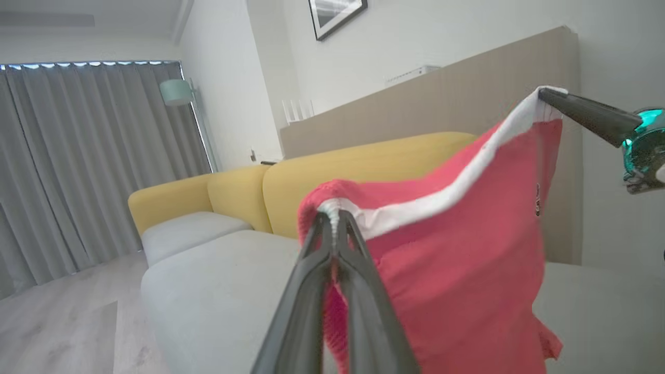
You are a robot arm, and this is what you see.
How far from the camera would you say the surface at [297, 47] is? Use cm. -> It's about 176.2 centimeters away.
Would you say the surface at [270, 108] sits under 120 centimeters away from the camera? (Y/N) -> N.
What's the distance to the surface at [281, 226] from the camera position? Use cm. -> Estimated at 139.9 centimeters.
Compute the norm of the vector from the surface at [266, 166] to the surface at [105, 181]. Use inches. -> Close to 87.9 inches.
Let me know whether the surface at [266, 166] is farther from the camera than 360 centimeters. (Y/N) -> N.
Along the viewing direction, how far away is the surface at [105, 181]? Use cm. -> Maybe 259.1 centimeters.
